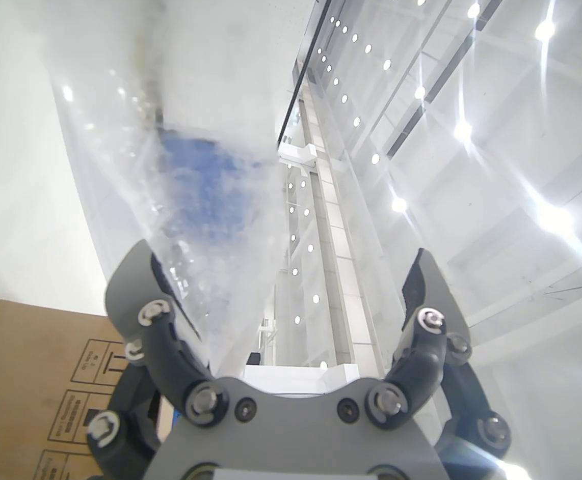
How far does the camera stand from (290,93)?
1.965 meters

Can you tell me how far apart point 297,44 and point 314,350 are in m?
5.671

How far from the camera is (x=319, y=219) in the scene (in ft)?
24.085

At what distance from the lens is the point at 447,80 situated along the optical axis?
16.200 ft

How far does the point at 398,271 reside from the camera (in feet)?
17.597

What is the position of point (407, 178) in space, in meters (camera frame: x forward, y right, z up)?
(5.669, 2.771, 1.462)

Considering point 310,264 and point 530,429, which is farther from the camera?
point 310,264

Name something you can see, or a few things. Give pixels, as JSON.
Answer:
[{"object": "clear tape strip", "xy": [209, 216]}]

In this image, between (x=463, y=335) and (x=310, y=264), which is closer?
(x=463, y=335)

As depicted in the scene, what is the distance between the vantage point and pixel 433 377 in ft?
0.220

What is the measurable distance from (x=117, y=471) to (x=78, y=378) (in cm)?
16.5

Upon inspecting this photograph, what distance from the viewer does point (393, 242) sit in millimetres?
5640

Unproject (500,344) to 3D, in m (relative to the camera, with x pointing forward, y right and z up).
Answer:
(3.796, 3.487, -1.764)

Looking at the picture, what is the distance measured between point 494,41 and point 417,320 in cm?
663.3

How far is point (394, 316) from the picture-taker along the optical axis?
5057 mm

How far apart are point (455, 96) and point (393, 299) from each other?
4500 mm

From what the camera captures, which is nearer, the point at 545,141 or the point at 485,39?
the point at 545,141

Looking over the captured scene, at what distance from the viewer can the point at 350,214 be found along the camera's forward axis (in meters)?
6.862
